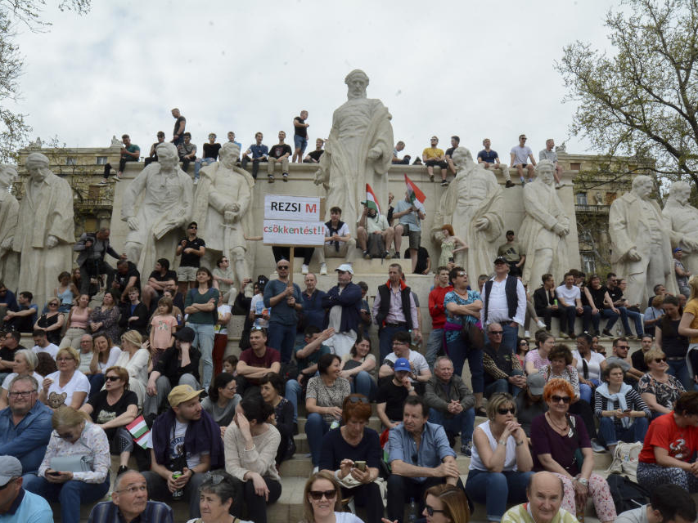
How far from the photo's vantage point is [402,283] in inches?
302

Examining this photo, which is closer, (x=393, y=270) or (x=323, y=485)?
(x=323, y=485)

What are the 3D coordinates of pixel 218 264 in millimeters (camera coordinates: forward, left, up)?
(10213, 2322, -51)

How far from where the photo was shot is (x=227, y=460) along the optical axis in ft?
14.9

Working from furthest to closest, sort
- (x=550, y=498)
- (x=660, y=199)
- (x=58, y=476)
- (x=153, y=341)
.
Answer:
(x=660, y=199) > (x=153, y=341) > (x=58, y=476) > (x=550, y=498)

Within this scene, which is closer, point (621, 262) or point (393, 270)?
point (393, 270)

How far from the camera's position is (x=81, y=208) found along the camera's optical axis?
22.3 meters

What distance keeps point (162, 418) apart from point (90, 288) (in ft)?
23.1

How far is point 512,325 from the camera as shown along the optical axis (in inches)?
295

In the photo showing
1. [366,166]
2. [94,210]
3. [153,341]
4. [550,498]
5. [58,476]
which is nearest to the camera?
[550,498]

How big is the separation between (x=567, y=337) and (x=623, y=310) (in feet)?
4.24

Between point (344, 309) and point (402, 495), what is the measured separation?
126 inches

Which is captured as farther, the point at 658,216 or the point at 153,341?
the point at 658,216

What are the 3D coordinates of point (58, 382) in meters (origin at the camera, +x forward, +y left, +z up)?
(6.09, 3.08, -1.28)

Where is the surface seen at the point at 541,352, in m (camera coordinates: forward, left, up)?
(6.85, -2.32, -1.10)

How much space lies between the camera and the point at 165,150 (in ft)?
38.7

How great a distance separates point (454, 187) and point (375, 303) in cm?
607

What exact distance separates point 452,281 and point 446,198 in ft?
20.0

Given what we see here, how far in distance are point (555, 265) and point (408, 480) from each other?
8702mm

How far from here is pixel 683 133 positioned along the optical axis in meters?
15.3

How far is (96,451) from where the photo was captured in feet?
15.2

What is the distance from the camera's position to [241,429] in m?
4.58

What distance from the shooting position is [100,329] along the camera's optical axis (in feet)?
26.4
